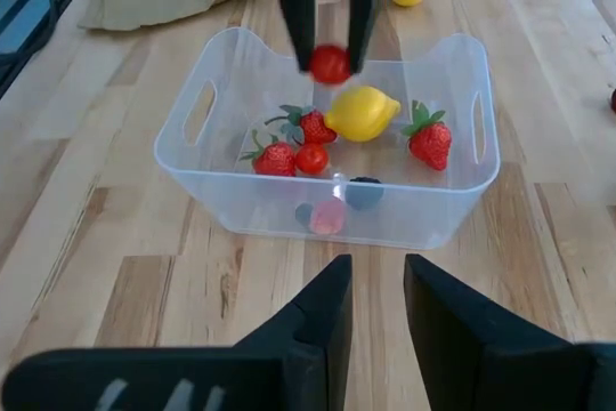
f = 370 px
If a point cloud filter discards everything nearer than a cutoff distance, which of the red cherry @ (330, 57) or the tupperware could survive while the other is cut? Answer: the tupperware
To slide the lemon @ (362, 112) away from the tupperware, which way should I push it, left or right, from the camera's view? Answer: right
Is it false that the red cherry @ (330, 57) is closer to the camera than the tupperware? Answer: no
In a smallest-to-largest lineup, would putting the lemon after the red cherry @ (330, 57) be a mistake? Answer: no
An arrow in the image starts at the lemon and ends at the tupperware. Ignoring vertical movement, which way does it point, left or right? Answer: left
